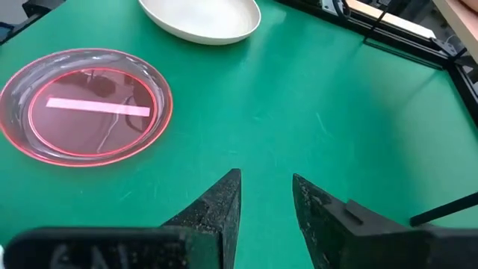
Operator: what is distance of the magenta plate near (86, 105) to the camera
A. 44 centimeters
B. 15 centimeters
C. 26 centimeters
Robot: C. 26 centimeters
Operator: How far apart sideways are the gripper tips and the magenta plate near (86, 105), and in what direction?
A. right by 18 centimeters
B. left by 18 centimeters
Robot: B. left by 18 centimeters
